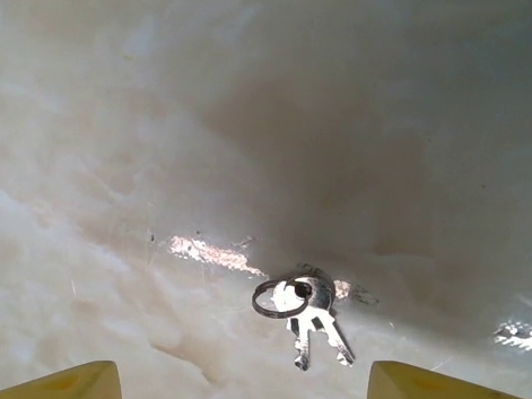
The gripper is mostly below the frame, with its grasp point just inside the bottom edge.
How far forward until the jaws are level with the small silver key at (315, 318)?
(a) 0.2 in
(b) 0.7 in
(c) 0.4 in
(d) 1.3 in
d

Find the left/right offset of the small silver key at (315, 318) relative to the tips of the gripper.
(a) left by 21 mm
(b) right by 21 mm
b

